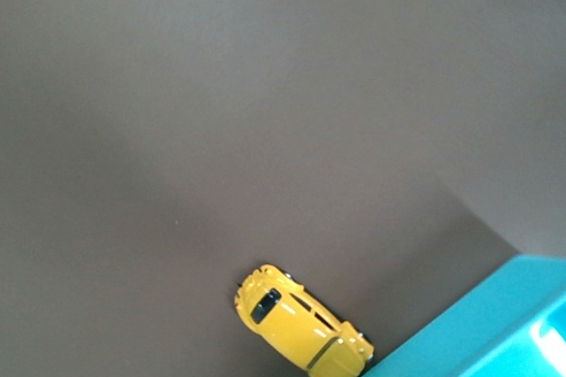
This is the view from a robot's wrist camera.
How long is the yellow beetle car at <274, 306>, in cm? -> It comes to about 10.7 cm.
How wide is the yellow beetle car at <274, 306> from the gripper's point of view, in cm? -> Something like 4.4 cm.
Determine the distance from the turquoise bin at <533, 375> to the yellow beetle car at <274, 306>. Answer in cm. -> Around 20.7 cm, point to point.
